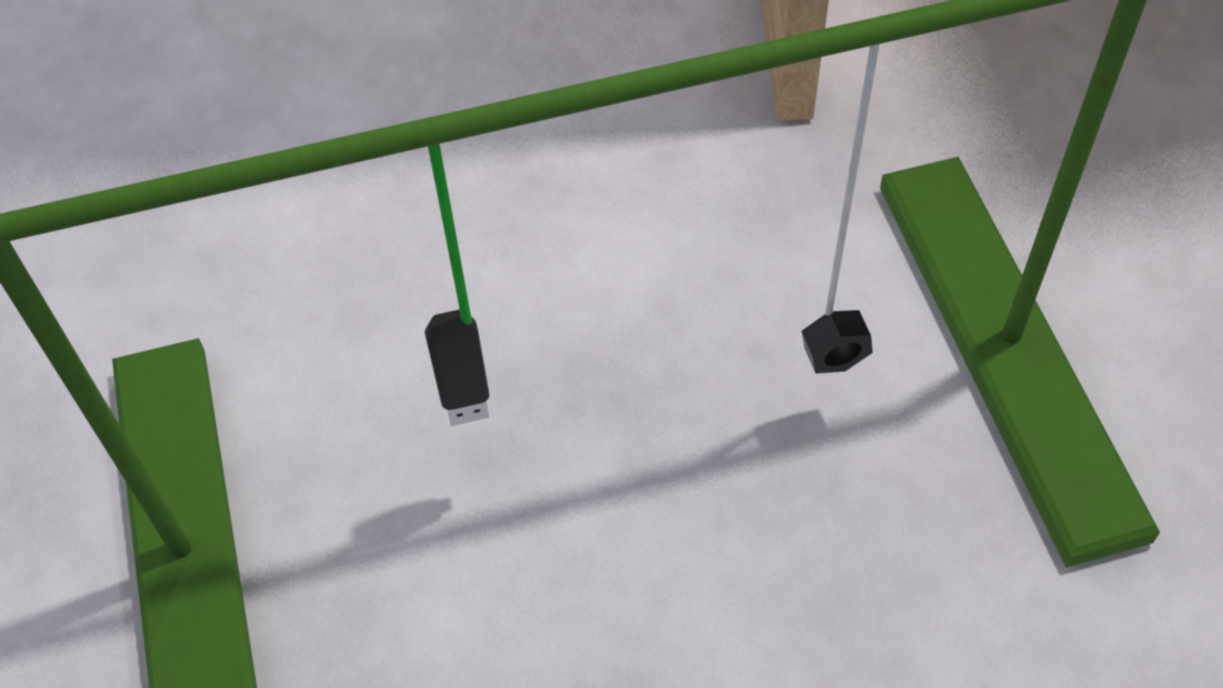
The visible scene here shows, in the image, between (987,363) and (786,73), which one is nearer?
(987,363)

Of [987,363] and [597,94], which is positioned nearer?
[597,94]

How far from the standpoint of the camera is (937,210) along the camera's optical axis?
0.535 meters

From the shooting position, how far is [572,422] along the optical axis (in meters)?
0.505

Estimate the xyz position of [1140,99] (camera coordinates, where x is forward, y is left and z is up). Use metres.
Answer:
(0.578, -0.205, 0.095)

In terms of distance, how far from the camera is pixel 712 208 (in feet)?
1.817

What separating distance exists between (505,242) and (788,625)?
17.8cm

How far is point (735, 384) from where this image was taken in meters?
0.512

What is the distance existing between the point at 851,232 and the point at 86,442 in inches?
10.98

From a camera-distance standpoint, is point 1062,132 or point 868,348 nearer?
point 868,348

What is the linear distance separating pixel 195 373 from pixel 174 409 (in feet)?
0.050

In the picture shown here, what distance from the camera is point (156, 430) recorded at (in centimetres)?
49.3

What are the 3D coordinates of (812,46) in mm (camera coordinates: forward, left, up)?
(354, -48, 71)

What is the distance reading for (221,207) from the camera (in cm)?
56.0

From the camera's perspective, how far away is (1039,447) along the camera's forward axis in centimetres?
48.2

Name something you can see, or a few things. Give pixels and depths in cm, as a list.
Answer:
- nut (837, 341): 45.6 cm

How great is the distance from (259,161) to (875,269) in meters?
0.265

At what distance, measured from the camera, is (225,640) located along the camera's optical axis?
0.452 m
